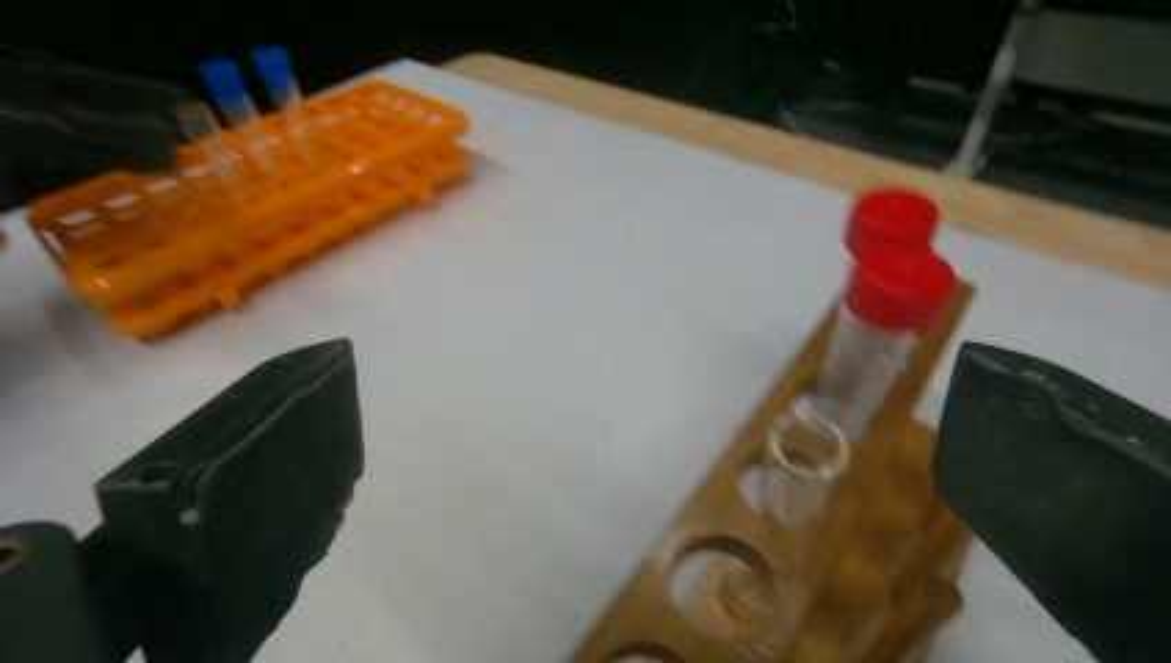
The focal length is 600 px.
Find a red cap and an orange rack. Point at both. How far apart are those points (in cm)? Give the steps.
Red cap: at (901, 285), depth: about 12.6 cm
Orange rack: at (164, 241), depth: about 31.7 cm
Offset across the image: about 29.3 cm
Depth offset = 31.7 - 12.6 = 19.1 cm
Distance = sqrt(offset across the image^2 + depth offset^2) = sqrt(29.3^2 + 19.1^2) = 35.0 cm
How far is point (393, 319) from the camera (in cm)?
33.0
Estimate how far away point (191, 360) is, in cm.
31.6
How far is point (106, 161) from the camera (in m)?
0.263
